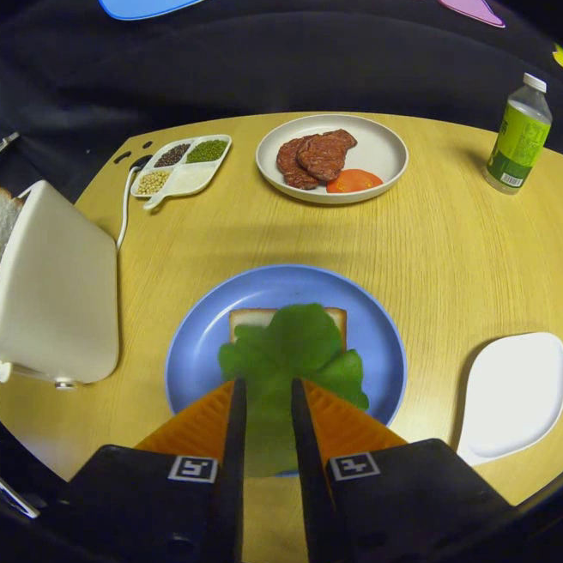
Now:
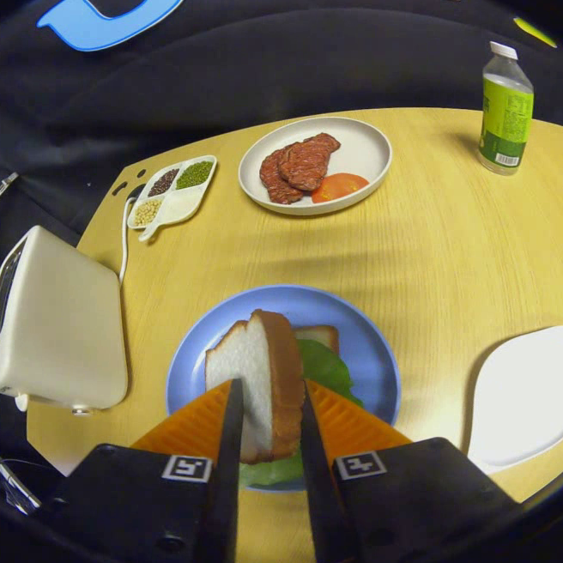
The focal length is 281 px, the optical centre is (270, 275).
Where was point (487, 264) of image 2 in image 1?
[483, 270]
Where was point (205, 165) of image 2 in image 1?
[219, 143]
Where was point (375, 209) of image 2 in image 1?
[386, 207]
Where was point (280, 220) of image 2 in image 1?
[293, 205]
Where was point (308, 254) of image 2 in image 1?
[319, 240]
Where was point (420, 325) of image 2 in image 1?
[421, 317]
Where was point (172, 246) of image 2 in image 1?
[177, 218]
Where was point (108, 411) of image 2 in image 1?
[93, 386]
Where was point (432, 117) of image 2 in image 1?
[446, 131]
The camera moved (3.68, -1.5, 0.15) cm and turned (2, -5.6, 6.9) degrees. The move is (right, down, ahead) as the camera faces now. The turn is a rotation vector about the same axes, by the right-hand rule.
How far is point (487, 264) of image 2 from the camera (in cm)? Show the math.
In image 1: (483, 270)
Lens distortion: too large to triangulate
Estimated depth ≈ 21.0 cm
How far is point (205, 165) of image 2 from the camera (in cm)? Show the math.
In image 1: (219, 143)
Lens distortion: too large to triangulate
Estimated depth ≈ 43.3 cm
